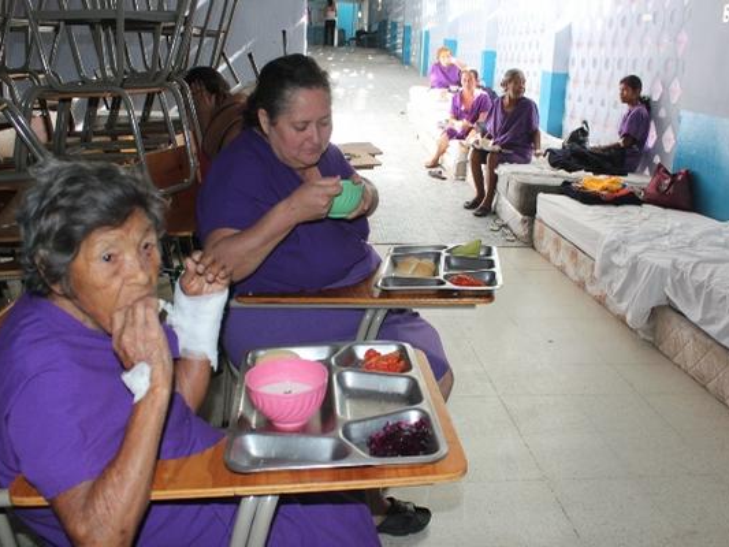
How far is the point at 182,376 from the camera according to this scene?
4.46ft

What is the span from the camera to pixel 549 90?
679 centimetres

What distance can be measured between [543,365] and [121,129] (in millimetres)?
2506

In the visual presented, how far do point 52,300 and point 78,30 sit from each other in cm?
585

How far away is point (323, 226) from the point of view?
6.34 feet

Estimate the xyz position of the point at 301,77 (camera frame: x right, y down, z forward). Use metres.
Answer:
(-0.17, -0.53, 1.79)

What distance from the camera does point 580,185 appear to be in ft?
15.5

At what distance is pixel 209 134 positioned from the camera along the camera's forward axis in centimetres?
312

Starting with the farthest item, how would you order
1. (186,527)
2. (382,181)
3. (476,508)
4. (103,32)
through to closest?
1. (382,181)
2. (103,32)
3. (476,508)
4. (186,527)

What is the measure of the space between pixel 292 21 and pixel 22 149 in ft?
15.6

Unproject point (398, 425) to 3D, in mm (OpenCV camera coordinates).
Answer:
(61, 271, 1177)

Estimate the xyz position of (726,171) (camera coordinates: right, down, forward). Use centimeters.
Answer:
(218, -61, 398)

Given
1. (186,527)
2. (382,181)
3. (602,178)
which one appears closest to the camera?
(186,527)

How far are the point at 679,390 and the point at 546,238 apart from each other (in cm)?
195

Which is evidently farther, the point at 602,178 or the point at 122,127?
the point at 602,178

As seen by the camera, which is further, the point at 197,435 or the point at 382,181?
the point at 382,181

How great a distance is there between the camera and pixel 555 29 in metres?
6.60

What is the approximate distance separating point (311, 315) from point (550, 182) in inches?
140

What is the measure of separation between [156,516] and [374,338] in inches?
34.7

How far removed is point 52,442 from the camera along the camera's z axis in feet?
3.05

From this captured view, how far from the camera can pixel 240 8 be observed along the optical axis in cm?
643

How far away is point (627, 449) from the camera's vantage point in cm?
243

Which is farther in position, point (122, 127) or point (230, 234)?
point (122, 127)
